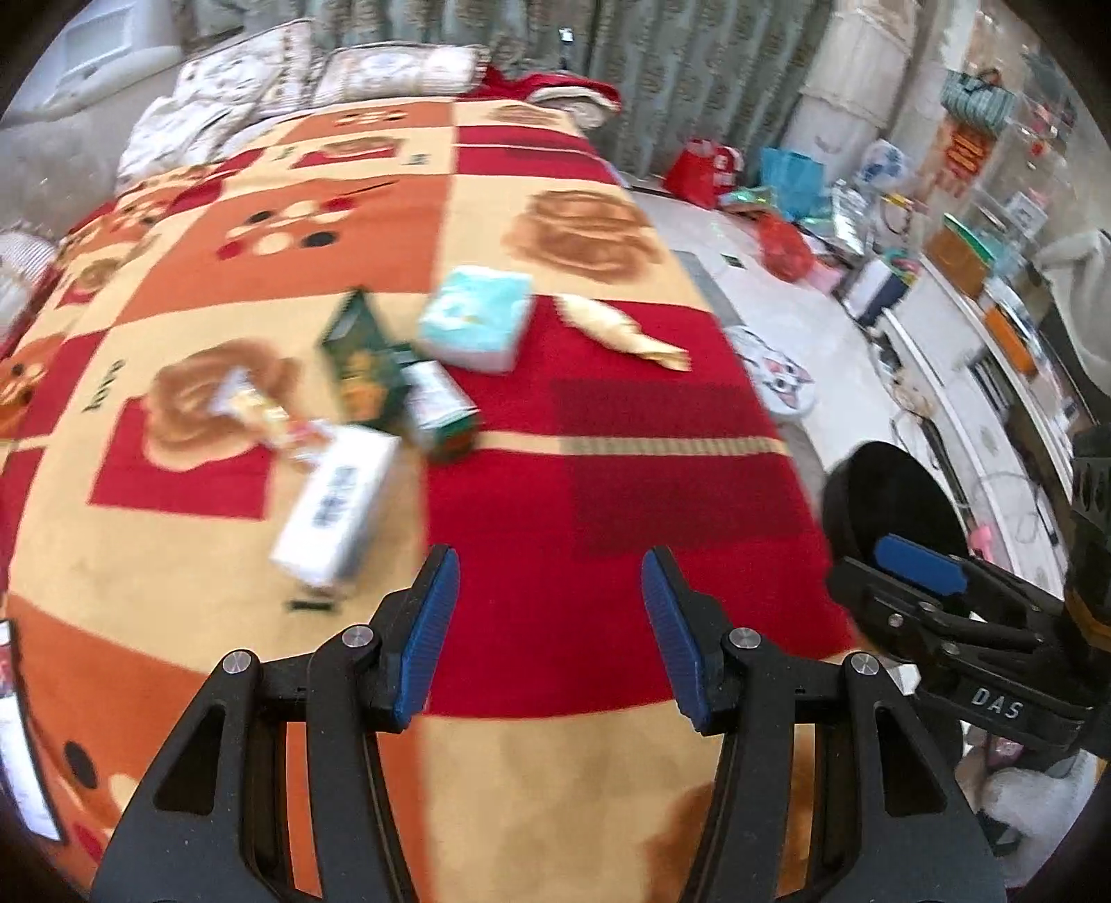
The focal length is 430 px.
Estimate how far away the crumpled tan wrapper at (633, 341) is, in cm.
29.2
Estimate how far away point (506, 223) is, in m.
0.358
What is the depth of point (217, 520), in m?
0.169
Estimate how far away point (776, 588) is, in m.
0.200
